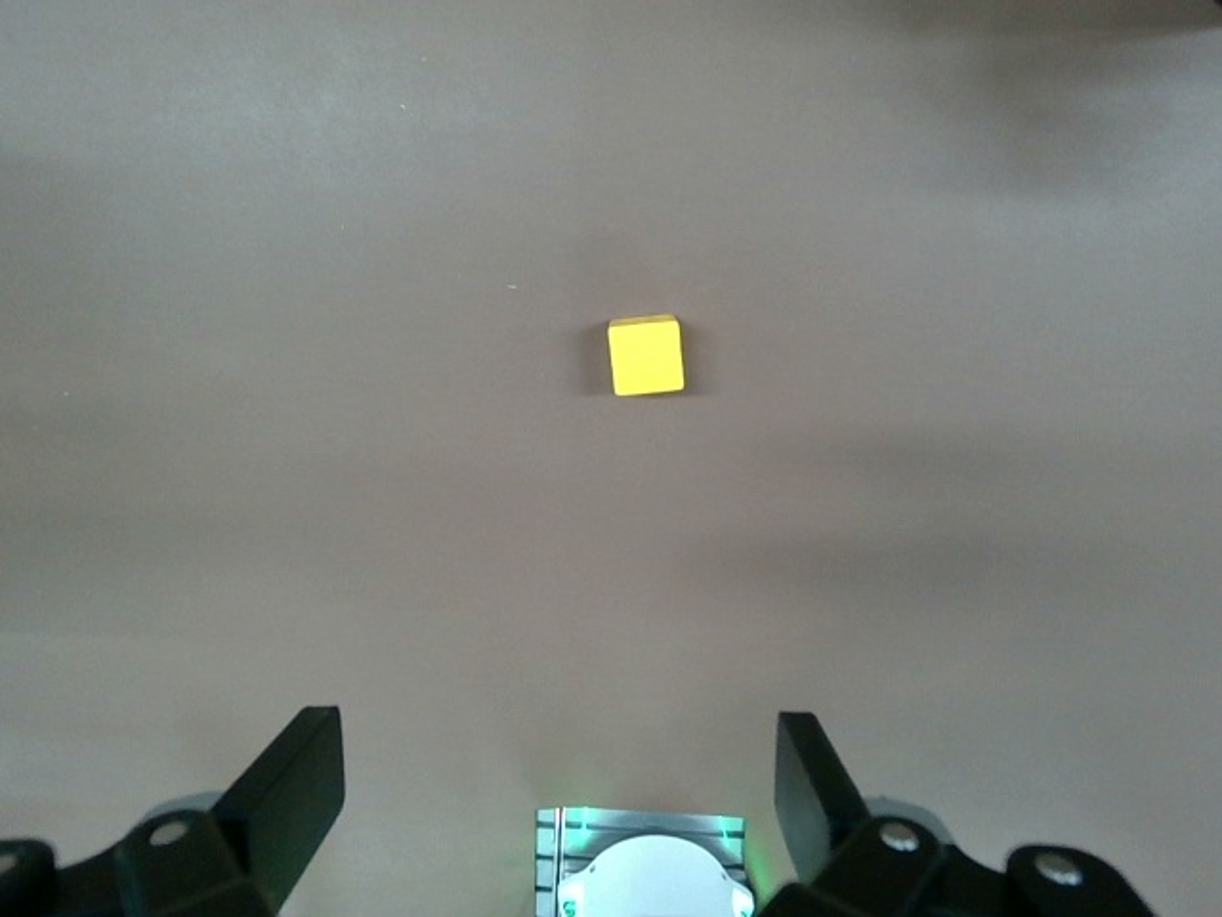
1. To grasp the yellow block, what opening width is needed, in mm? Tell me briefly.
The breadth of the yellow block is about 48 millimetres.
